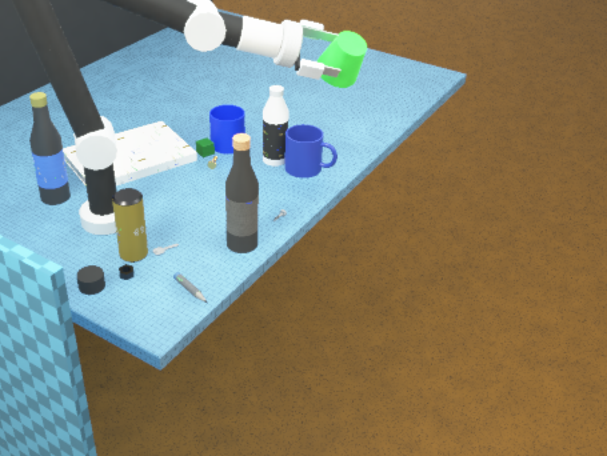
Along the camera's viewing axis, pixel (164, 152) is 5.4 feet out.
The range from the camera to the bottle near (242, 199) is 4.4 feet.
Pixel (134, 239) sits 4.4 feet from the camera.
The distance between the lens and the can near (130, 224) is 4.3 feet.
